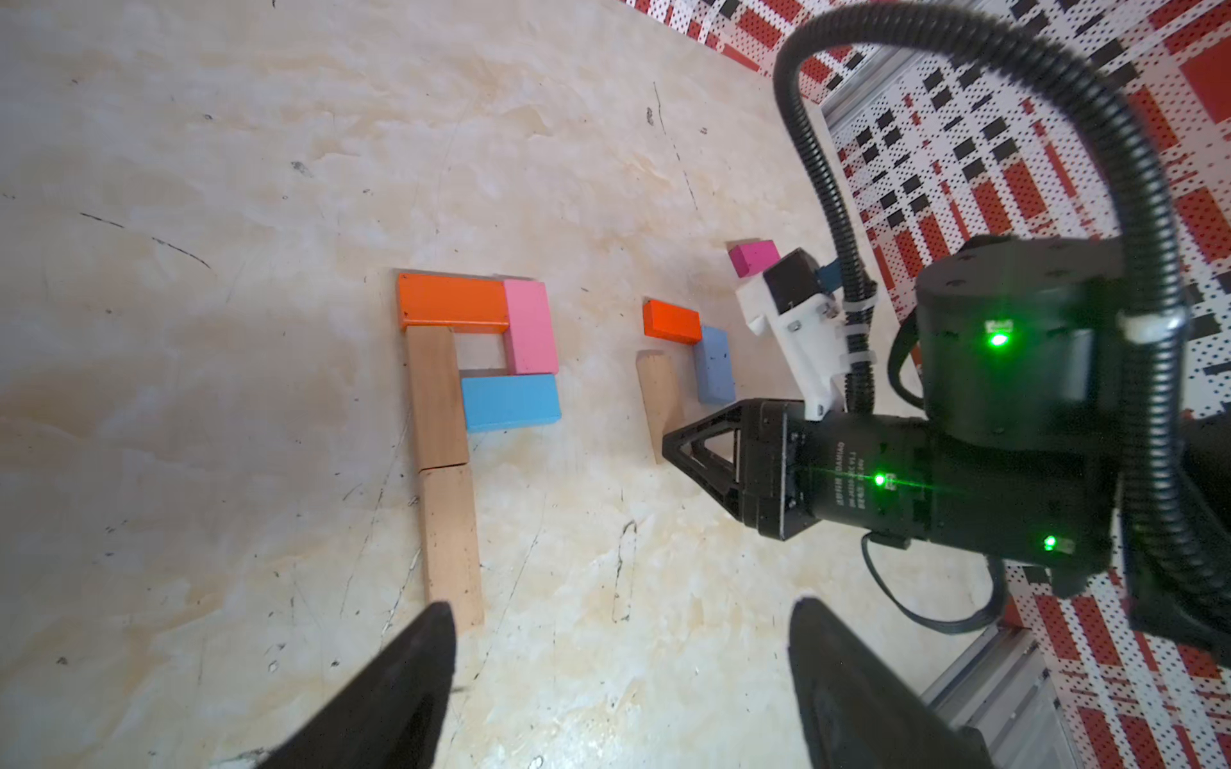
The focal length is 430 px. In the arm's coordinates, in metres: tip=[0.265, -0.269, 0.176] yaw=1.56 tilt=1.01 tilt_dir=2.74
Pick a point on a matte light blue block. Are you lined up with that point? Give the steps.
Matte light blue block: pixel (502, 402)
Spot straight below the gripper: (461, 607)
Error right in the picture ~ 0.007 m
Error up in the picture ~ 0.101 m
Picture right, in the arm's axes = (cos(yaw), sin(yaw)) = (cos(1.56), sin(1.56)) = (0.011, 1.000)
Picture up, in the arm's axes = (-sin(yaw), cos(yaw)) = (-1.000, 0.011)
Move = error right * picture right + error up * picture up = 0.007 * (0.011, 1.000) + 0.101 * (-1.000, 0.011) = (-0.101, 0.008) m
New position = tip + move = (0.265, -0.269) + (-0.101, 0.008) = (0.164, -0.261) m
Distance to move = sqrt((-0.101)**2 + 0.008**2) = 0.101 m
Lined up (within 0.02 m)? 0.101 >= 0.02, so no
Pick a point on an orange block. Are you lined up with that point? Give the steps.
Orange block: pixel (438, 300)
Spot straight below the gripper: (461, 607)
Error right in the picture ~ -0.037 m
Error up in the picture ~ 0.150 m
Picture right, in the arm's axes = (cos(yaw), sin(yaw)) = (cos(1.56), sin(1.56)) = (0.011, 1.000)
Picture up, in the arm's axes = (-sin(yaw), cos(yaw)) = (-1.000, 0.011)
Move = error right * picture right + error up * picture up = -0.037 * (0.011, 1.000) + 0.150 * (-1.000, 0.011) = (-0.150, -0.035) m
New position = tip + move = (0.265, -0.269) + (-0.150, -0.035) = (0.115, -0.304) m
Distance to move = sqrt((-0.150)**2 + (-0.035)**2) = 0.154 m
Lined up (within 0.02 m)? 0.154 >= 0.02, so no
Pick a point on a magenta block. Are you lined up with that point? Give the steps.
Magenta block: pixel (527, 338)
Spot straight below the gripper: (461, 607)
Error right in the picture ~ 0.017 m
Error up in the picture ~ 0.142 m
Picture right, in the arm's axes = (cos(yaw), sin(yaw)) = (cos(1.56), sin(1.56)) = (0.011, 1.000)
Picture up, in the arm's axes = (-sin(yaw), cos(yaw)) = (-1.000, 0.011)
Move = error right * picture right + error up * picture up = 0.017 * (0.011, 1.000) + 0.142 * (-1.000, 0.011) = (-0.142, 0.019) m
New position = tip + move = (0.265, -0.269) + (-0.142, 0.019) = (0.123, -0.250) m
Distance to move = sqrt((-0.142)**2 + 0.019**2) = 0.143 m
Lined up (within 0.02 m)? 0.143 >= 0.02, so no
